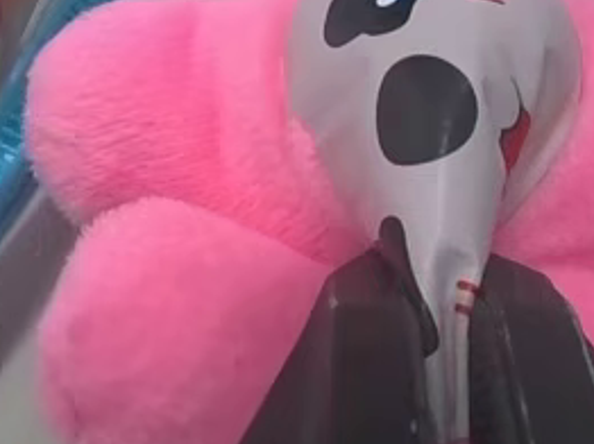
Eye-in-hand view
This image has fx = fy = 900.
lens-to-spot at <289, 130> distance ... 11.0 centimetres
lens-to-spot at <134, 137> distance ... 11.3 centimetres
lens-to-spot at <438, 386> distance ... 7.8 centimetres
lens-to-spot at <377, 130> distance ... 9.5 centimetres
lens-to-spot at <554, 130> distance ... 10.4 centimetres
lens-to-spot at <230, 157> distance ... 11.3 centimetres
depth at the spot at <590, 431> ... 6.5 centimetres
